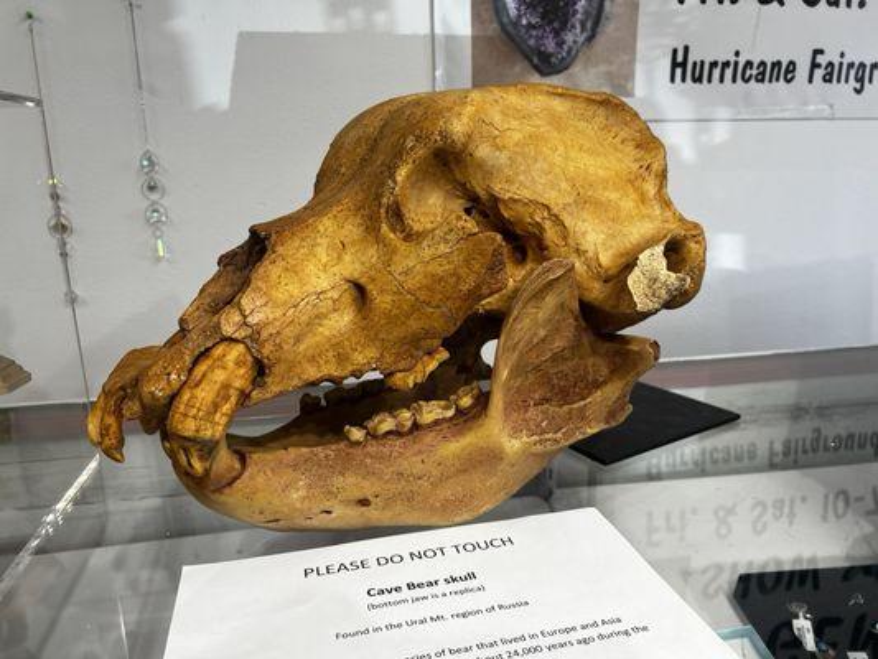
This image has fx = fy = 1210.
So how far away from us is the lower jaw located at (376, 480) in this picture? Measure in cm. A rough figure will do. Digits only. 82
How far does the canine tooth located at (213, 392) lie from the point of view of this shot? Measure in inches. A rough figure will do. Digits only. 30
